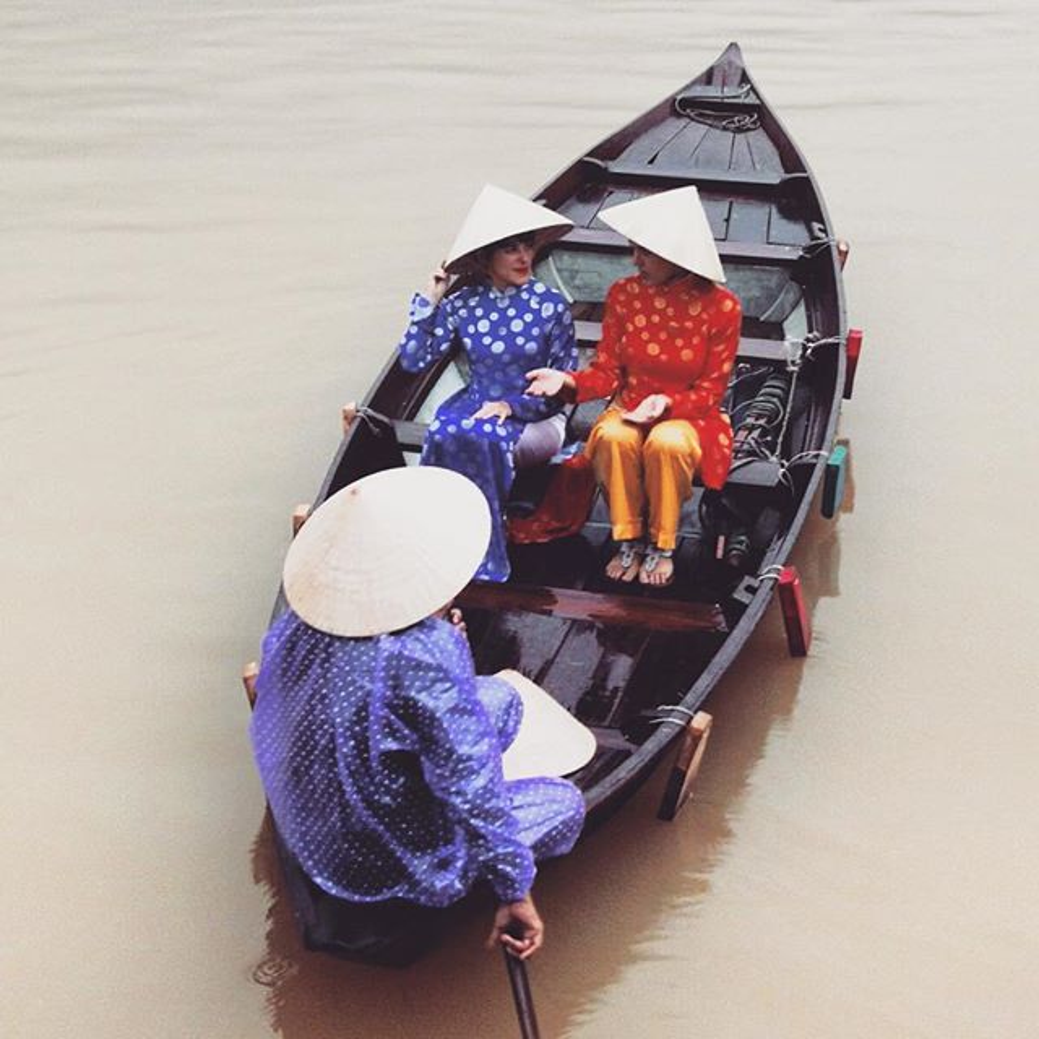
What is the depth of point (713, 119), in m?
6.180
